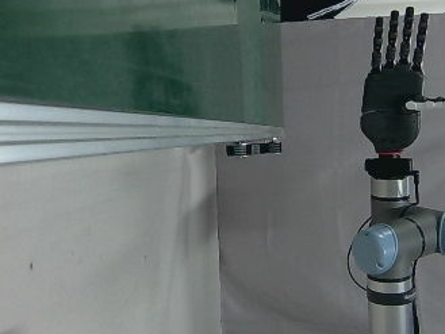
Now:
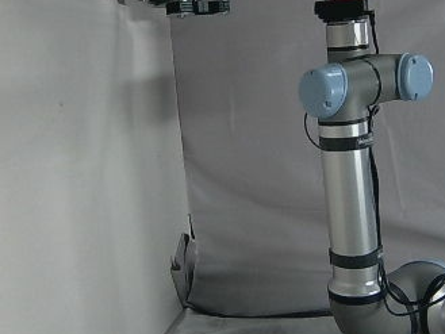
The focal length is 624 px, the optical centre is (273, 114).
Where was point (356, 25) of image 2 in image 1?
[400, 180]
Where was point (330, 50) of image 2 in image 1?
[374, 199]
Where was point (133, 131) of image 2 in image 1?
[188, 259]
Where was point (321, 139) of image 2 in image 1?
[368, 290]
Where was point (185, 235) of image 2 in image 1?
out of view
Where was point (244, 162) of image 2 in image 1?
[277, 278]
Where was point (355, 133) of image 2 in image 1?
[401, 289]
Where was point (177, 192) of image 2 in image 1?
[215, 305]
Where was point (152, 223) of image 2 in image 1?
out of view
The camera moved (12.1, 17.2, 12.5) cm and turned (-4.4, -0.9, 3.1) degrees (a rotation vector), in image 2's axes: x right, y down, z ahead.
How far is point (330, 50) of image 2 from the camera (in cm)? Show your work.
In image 1: (374, 199)
Lens distortion: small
With the camera's turn undone = (374, 199) rotated by (4.4, 0.9, -3.1) degrees = (386, 145)
Parallax in y = 145 - 50 = 95 px
Pixels from centre = 145 - 114 = 31 px
Depth = (focal length × move down - pixels from centre × move ahead) / parallax = (624 × 17.2 - 31 × 12.5) / 95 = (10732.8 - 387.5) / 95 = 10345.3 / 95 = 108.9 cm
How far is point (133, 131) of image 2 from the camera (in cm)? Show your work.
In image 1: (188, 259)
Lens distortion: small
With the camera's turn undone = (188, 259) rotated by (4.4, 0.9, -3.1) degrees = (206, 213)
Parallax in y = 213 - 131 = 82 px
Pixels from centre = 213 - 114 = 99 px
Depth = (focal length × move down - pixels from centre × move ahead) / parallax = (624 × 17.2 - 99 × 12.5) / 82 = (10732.8 - 1237.5) / 82 = 9495.3 / 82 = 115.8 cm
